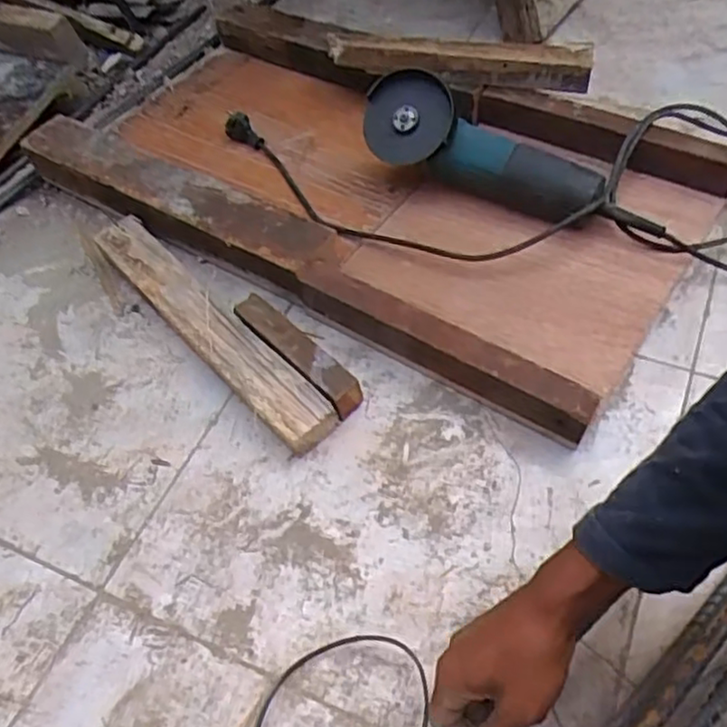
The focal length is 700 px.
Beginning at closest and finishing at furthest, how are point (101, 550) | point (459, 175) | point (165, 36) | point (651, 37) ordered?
point (101, 550) < point (459, 175) < point (651, 37) < point (165, 36)

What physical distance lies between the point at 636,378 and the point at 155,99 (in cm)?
76.1

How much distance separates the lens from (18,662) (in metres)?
0.549

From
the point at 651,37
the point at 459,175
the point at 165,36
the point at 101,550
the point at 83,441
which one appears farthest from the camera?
the point at 165,36

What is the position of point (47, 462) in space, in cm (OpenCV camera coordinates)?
(-29.9, 9.4, 65.9)

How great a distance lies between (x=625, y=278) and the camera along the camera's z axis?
2.369ft

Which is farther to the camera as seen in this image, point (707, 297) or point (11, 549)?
point (707, 297)

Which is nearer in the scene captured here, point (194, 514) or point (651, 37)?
point (194, 514)

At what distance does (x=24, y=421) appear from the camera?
0.689 m

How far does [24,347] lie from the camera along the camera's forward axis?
2.452ft

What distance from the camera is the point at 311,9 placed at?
3.788 feet

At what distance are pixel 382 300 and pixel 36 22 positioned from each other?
2.430ft

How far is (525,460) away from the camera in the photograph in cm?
61.7

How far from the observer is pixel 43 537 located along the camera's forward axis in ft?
2.007

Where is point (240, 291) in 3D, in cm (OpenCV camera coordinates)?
(-13.6, -8.0, 77.4)

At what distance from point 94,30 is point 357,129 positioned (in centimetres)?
57.0

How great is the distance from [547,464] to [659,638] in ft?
0.531

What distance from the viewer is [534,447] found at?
2.053 feet

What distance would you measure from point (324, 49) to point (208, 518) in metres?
0.681

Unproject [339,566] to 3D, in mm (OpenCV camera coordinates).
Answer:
(-20, 167, 573)

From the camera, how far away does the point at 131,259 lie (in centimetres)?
76.8

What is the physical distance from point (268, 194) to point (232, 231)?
0.135m
